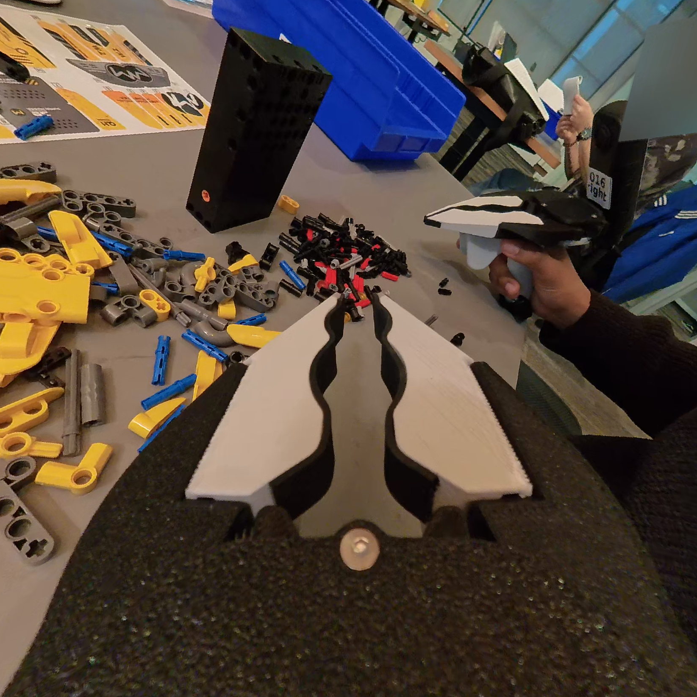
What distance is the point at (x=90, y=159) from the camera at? 8.0 inches
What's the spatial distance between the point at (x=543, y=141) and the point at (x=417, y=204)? 55.6 inches
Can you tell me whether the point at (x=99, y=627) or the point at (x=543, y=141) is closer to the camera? The point at (x=99, y=627)
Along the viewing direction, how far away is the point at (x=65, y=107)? 8.4 inches
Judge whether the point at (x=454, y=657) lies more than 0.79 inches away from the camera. Yes
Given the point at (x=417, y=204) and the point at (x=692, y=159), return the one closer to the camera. The point at (x=417, y=204)
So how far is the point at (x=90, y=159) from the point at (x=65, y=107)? 1.9 inches
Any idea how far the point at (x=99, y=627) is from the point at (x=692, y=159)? 69.6 inches
